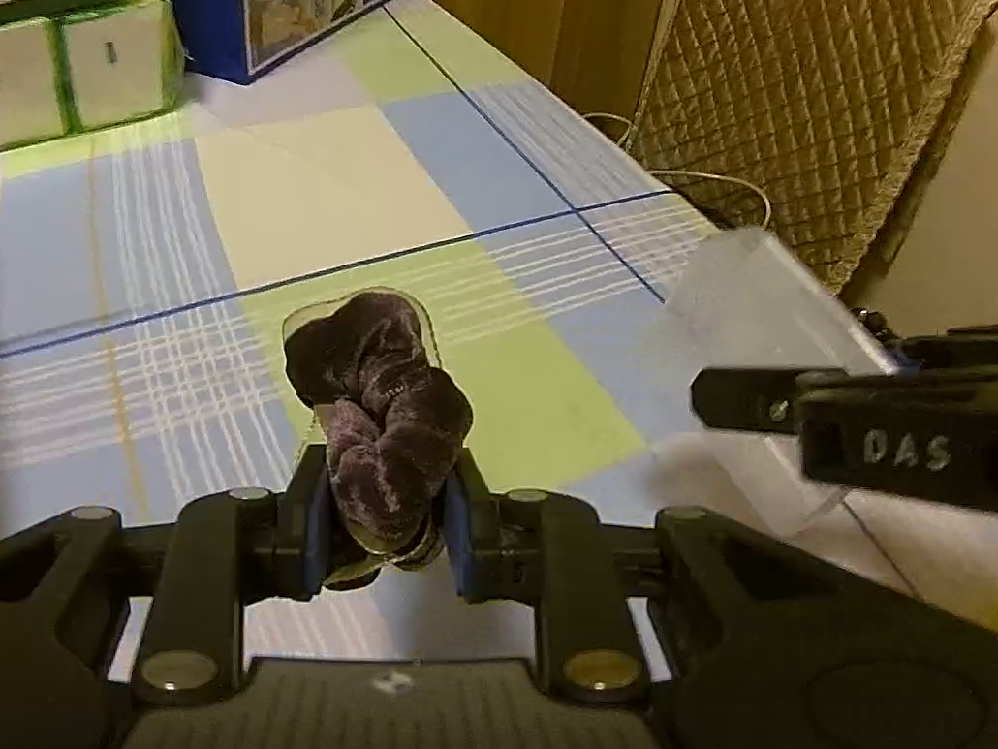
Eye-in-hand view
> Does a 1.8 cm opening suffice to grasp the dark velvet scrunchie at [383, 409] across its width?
No
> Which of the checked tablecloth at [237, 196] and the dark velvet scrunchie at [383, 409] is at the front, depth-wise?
The closer one is the dark velvet scrunchie.
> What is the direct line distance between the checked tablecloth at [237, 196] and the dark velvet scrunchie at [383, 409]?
Around 34.4 cm.
